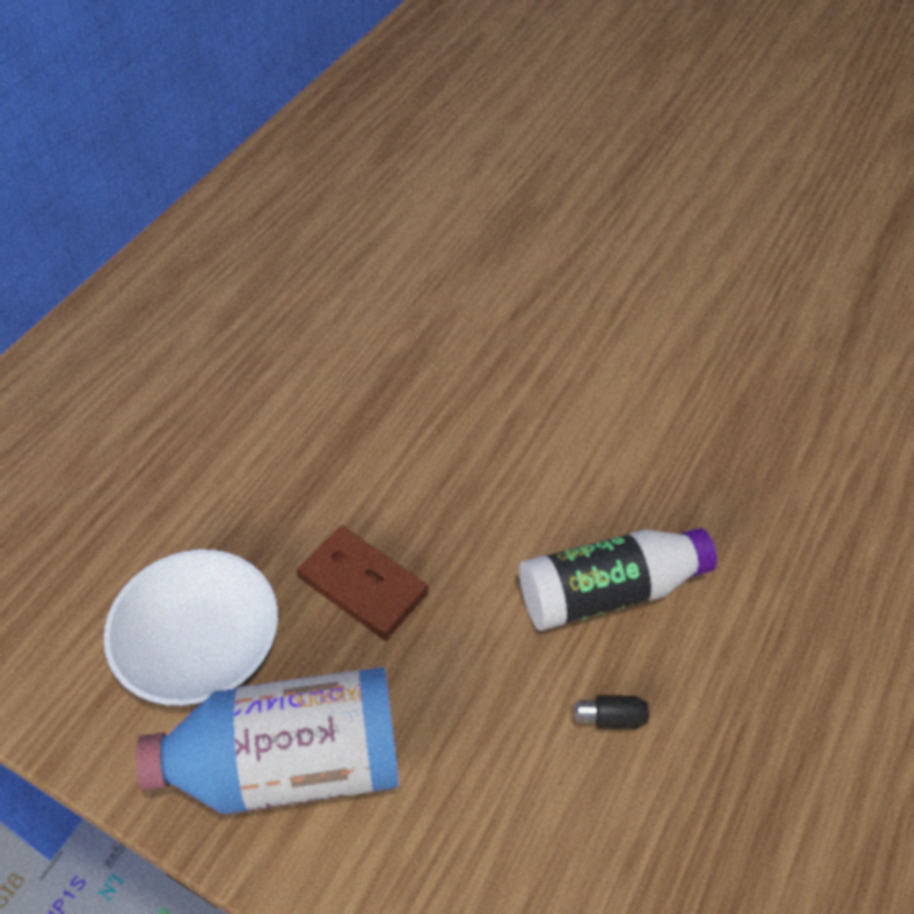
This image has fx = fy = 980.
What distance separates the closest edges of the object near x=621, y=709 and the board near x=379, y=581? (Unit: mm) 121
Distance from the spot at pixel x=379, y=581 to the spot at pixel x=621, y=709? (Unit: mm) 178
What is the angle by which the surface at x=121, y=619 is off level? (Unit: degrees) 55
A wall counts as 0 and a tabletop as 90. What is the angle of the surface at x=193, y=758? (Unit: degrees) 47
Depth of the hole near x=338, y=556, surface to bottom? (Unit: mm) 5
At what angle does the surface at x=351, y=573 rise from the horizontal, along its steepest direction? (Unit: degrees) 0
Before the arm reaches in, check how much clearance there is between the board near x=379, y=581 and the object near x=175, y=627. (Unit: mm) 26
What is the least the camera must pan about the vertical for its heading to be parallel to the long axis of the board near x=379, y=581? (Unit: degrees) 53
